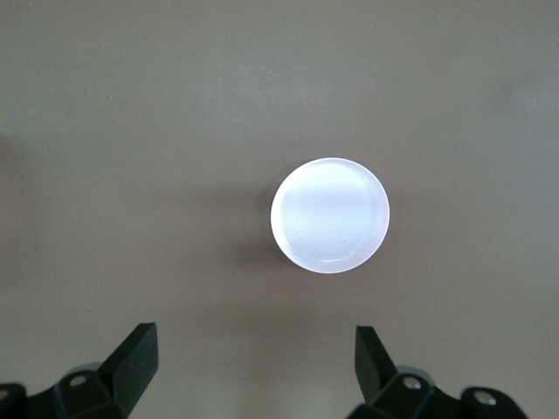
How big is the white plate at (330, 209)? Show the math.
Physical size ≈ 18.4 cm
Opposite edges: (271, 215), (389, 215)
Size in the image = 389 − 271 = 118 px
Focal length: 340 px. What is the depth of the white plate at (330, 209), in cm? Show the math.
Distance = focal length × physical size ÷ size in the image = 340 × 18.4 ÷ 118 = 53.0 cm
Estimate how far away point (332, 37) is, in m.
0.490
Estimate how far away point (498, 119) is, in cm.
51.5
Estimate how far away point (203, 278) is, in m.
0.563
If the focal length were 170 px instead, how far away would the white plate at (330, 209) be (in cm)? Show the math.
Distance = focal length × physical size ÷ size in the image = 170 × 18.4 ÷ 118 = 26.5 cm
